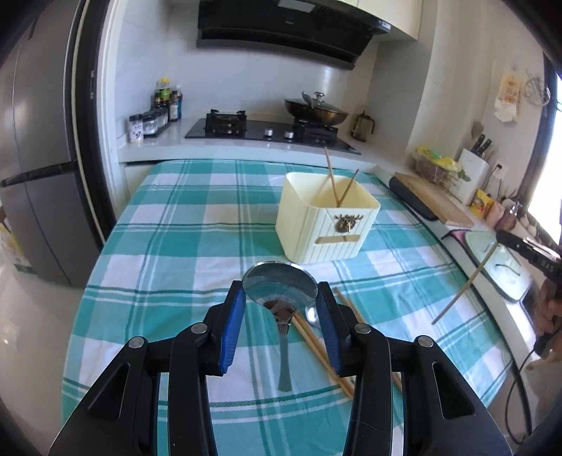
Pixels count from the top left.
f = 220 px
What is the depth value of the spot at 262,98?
107.4 centimeters.
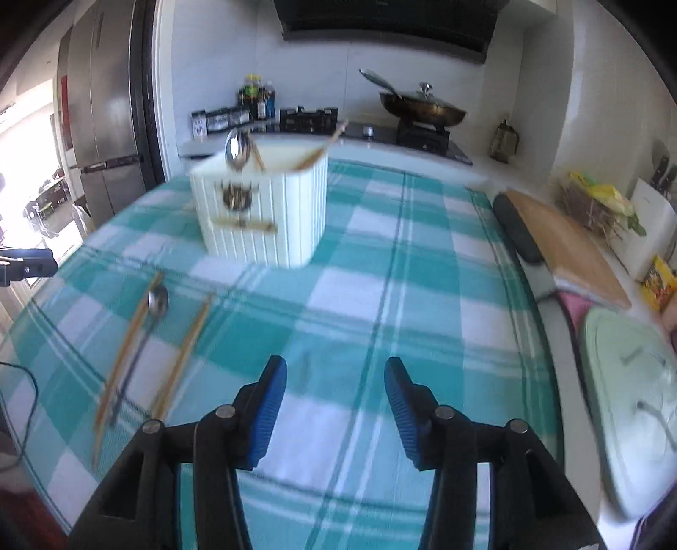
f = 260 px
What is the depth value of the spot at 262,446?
7.2 centimeters.
